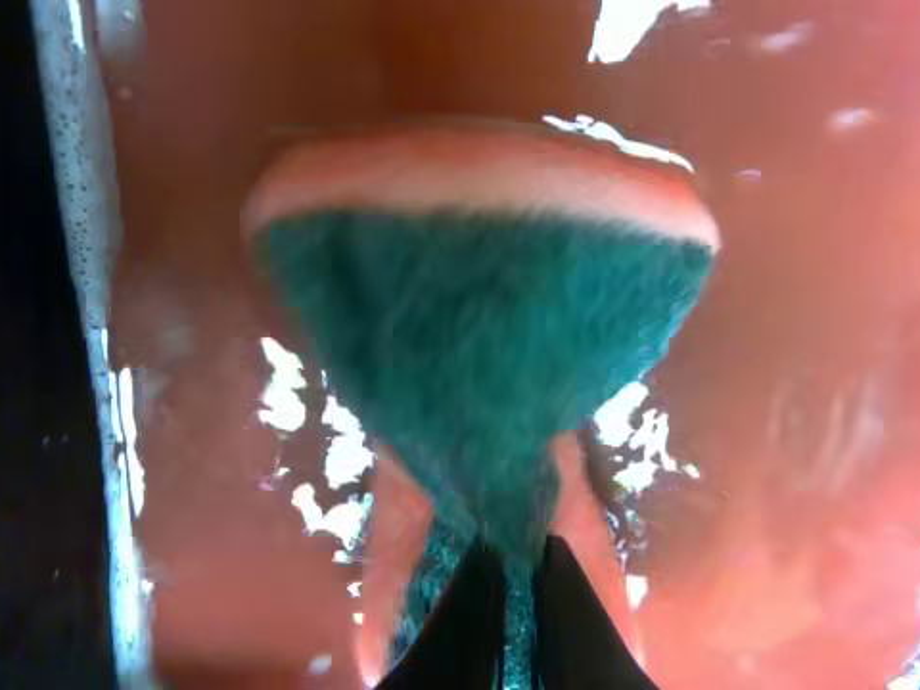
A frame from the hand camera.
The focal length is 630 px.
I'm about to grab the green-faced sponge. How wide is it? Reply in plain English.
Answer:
Just about 2.3 inches.
